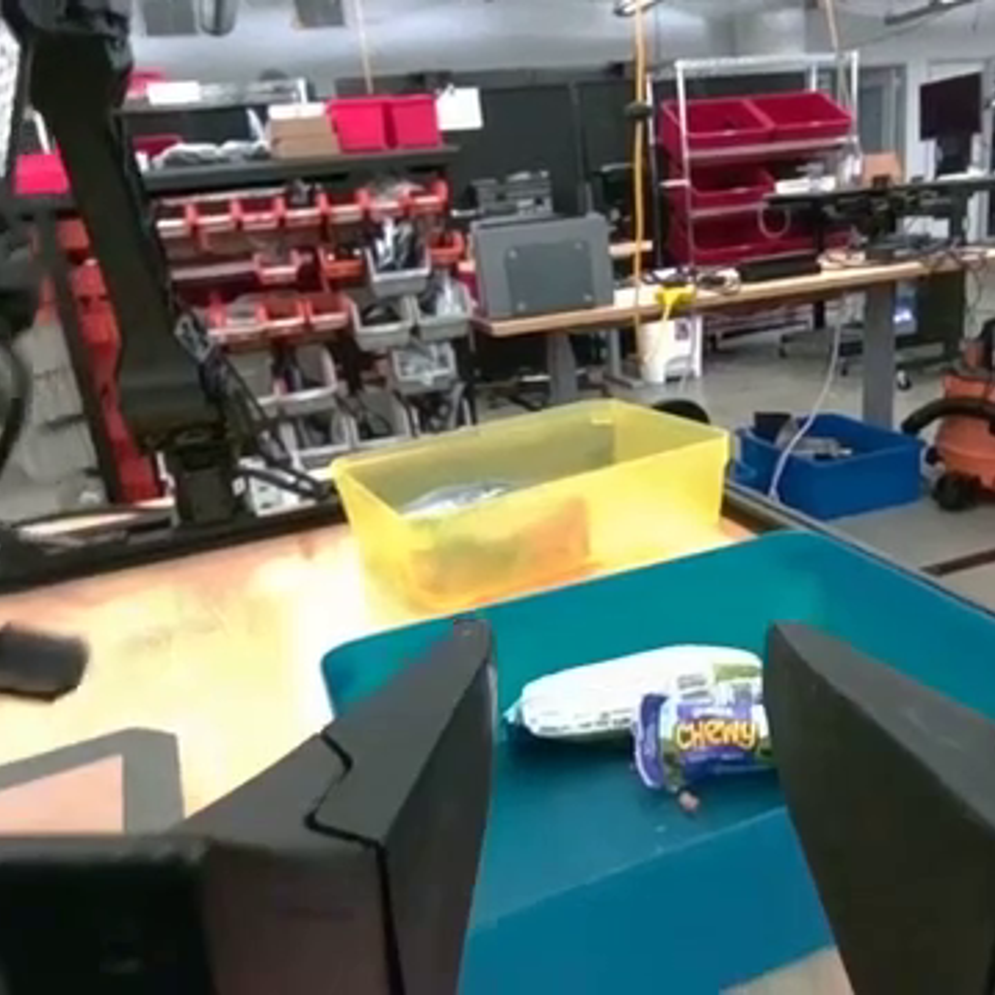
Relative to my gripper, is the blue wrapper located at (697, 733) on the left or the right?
right
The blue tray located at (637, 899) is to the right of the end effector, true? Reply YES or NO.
YES
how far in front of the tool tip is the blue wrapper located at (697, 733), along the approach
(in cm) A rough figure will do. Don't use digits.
twenty-three centimetres
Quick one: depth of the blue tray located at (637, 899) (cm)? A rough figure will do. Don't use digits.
twenty-six centimetres
